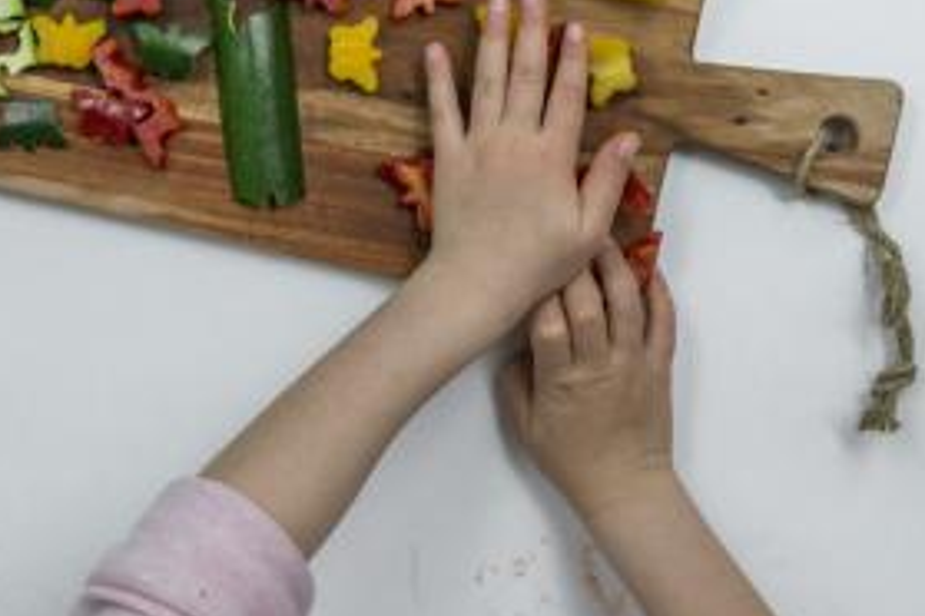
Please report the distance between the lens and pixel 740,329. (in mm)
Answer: 817 mm
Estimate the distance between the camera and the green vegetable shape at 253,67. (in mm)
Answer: 794 mm
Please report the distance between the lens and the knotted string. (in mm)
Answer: 806 mm
